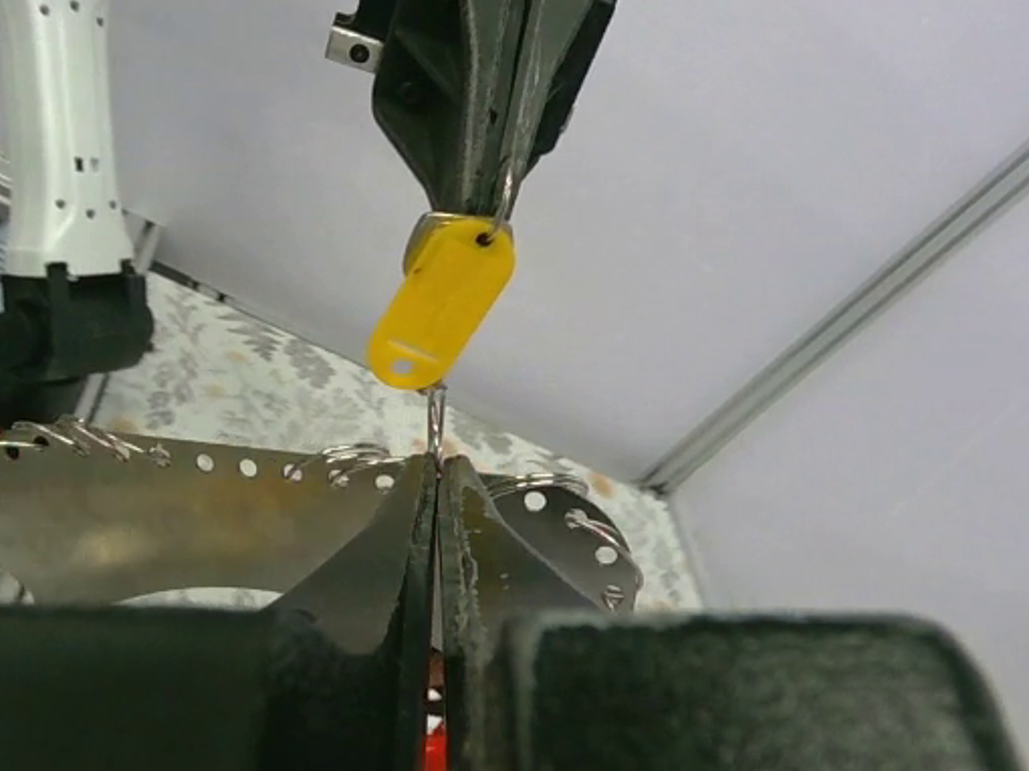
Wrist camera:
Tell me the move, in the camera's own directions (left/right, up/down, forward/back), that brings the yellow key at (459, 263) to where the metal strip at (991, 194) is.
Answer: 22.9 inches right / 6.6 inches up / 25.9 inches forward
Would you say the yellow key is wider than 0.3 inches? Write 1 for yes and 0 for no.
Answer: 1
